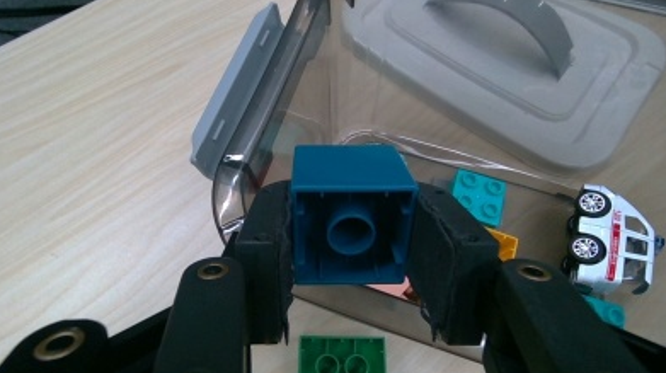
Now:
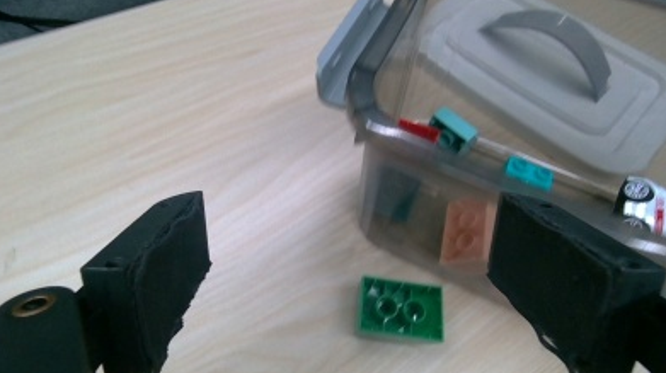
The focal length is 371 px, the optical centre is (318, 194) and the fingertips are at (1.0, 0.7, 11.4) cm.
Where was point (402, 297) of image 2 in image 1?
[343, 353]
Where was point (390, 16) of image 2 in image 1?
[283, 49]
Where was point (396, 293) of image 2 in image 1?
[336, 350]
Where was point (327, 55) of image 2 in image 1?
[207, 123]
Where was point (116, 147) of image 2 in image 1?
[35, 207]
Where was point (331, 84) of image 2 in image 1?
[212, 164]
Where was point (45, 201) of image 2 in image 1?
out of view
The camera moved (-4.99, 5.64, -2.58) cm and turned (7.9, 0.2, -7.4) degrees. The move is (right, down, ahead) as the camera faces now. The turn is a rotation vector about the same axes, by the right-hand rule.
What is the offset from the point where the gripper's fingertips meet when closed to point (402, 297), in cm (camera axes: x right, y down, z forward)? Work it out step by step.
In image 1: (343, 353)
Lens distortion: small
Corrected for the turn = (343, 353) rotated by (-7.9, -0.2, 7.4) degrees = (318, 420)
Parallax in y = 420 - 297 = 123 px
Pixels from centre = 420 - 194 = 226 px
Depth = (focal length * move down - pixels from centre * move ahead) / parallax = (371 * 5.64 - 226 * (-2.58)) / 123 = (2092.44 - (-583.08)) / 123 = 2675.52 / 123 = 21.8 cm
Right of the camera = (x - centre x) * depth / focal length = (402 - 318) * 21.8 / 371 = 4.9 cm
Down from the camera = (y - centre y) * depth / focal length = (297 - 194) * 21.8 / 371 = 6.1 cm
Offset = (right, down, depth) - fingertips = (4.9, 6.1, 21.8) - (1.0, 0.7, 11.4) = (3.9, 5.4, 10.4) cm
Is that point where the fingertips would close? no
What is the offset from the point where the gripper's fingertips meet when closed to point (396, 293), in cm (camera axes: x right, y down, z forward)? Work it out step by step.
In image 1: (336, 350)
Lens distortion: small
Corrected for the turn = (336, 350) rotated by (-7.9, -0.2, 7.4) degrees = (311, 415)
Parallax in y = 415 - 293 = 122 px
Pixels from centre = 415 - 194 = 221 px
Depth = (focal length * move down - pixels from centre * move ahead) / parallax = (371 * 5.64 - 221 * (-2.58)) / 122 = (2092.44 - (-570.18)) / 122 = 2662.62 / 122 = 21.8 cm
Right of the camera = (x - centre x) * depth / focal length = (396 - 318) * 21.8 / 371 = 4.6 cm
Down from the camera = (y - centre y) * depth / focal length = (293 - 194) * 21.8 / 371 = 5.8 cm
Offset = (right, down, depth) - fingertips = (4.6, 5.8, 21.8) - (1.0, 0.7, 11.4) = (3.6, 5.1, 10.4) cm
Is that point where the fingertips would close? no
